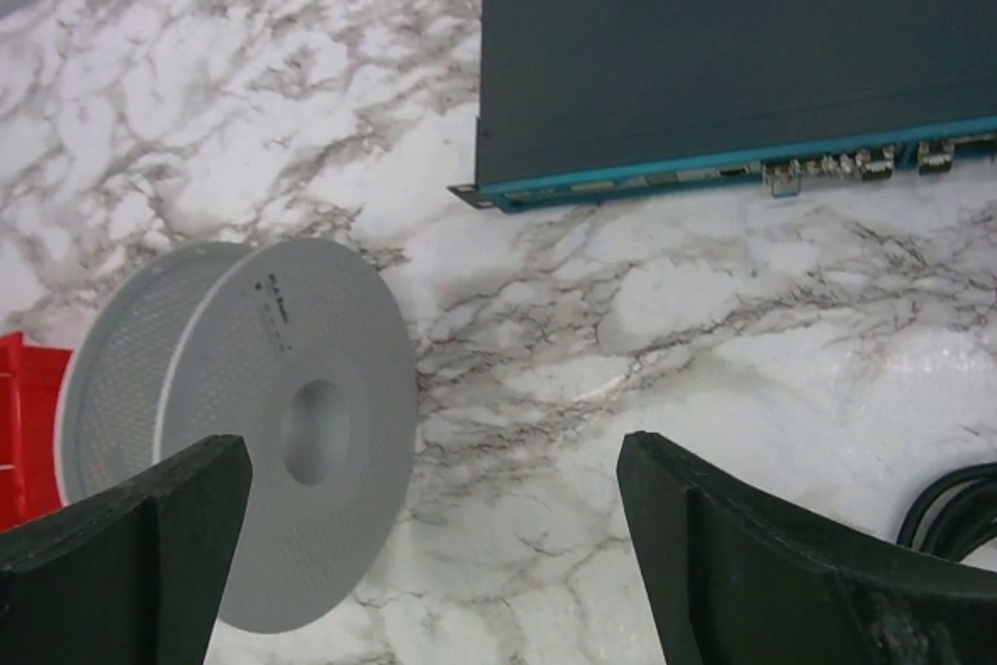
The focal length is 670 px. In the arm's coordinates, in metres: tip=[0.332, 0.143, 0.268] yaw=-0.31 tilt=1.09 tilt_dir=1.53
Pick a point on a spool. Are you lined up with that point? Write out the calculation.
Spool: at (290, 358)
Going straight down, the gripper lands at: (653, 457)
Offset right in the picture ≈ -0.143 m
Offset up in the picture ≈ 0.050 m
Picture right, in the arm's axes = (cos(yaw), sin(yaw)) = (cos(-0.31), sin(-0.31)) = (0.952, -0.305)
Picture up, in the arm's axes = (-sin(yaw), cos(yaw)) = (0.305, 0.952)
Move = offset right × picture right + offset up × picture up = -0.143 × (0.952, -0.305) + 0.050 × (0.305, 0.952) = (-0.121, 0.091) m
New position = tip + move = (0.332, 0.143) + (-0.121, 0.091) = (0.211, 0.234) m
Distance to move = √((-0.121)² + 0.091²) = 0.151 m
Lined up (within 0.02 m)? 0.151 ≥ 0.02, so no
